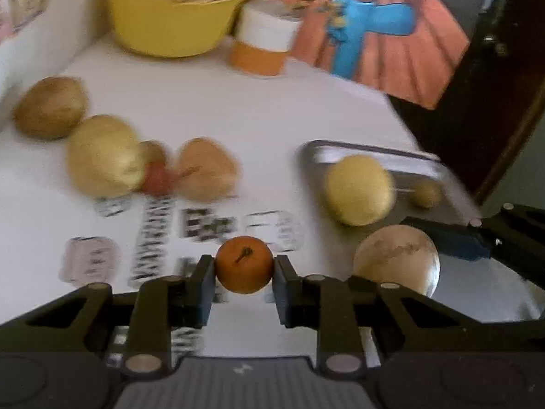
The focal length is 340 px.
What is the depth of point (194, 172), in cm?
23.0
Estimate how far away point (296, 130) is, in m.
0.37
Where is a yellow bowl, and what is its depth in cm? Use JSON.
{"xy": [149, 25], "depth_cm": 37.1}
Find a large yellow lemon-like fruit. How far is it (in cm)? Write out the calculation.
Pixel: (359, 189)
Edge pixels: (348, 156), (370, 223)
Size in pixels = sqrt((370 - 348)^2 + (223 - 156)^2) = 71 px
Actual size: about 5.5 cm
Depth = focal length * actual size / size in pixels = 340 * 5.5 / 71 = 26.3 cm
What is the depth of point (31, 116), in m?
0.23
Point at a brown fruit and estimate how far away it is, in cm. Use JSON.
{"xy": [50, 110], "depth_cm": 23.3}
